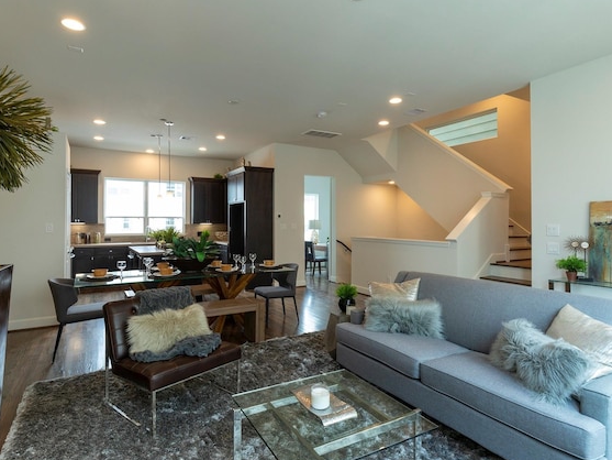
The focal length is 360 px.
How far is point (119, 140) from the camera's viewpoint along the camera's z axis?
280 inches

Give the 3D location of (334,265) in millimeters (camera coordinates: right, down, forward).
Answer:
(648, 815, 8198)

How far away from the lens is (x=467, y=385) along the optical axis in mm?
2158

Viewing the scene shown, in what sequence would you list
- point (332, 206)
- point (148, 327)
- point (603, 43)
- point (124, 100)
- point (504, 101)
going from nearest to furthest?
point (148, 327) < point (603, 43) < point (124, 100) < point (504, 101) < point (332, 206)

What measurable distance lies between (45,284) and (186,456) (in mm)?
3788

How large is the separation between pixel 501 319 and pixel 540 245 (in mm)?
2098

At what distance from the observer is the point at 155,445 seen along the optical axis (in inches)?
85.7

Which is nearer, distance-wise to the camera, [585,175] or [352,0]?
[352,0]

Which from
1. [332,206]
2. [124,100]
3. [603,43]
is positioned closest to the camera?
[603,43]

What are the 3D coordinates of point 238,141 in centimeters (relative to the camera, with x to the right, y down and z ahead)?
(-137, -180, 721)

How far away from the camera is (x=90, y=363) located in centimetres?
343

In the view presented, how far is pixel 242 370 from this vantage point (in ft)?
10.7

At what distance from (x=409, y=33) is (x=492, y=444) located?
3.14 metres

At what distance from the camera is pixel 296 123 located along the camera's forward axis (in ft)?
19.6

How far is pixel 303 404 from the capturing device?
2055mm

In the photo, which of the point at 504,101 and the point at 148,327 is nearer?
the point at 148,327

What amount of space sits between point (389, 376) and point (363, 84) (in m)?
3.26

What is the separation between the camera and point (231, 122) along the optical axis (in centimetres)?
587

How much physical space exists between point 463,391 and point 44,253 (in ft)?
16.7

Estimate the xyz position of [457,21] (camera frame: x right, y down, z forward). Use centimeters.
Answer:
(125, -173, 297)

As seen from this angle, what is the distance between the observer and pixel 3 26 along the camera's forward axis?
2.94m

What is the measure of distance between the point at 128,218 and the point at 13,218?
3944 millimetres

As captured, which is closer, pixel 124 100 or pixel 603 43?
pixel 603 43
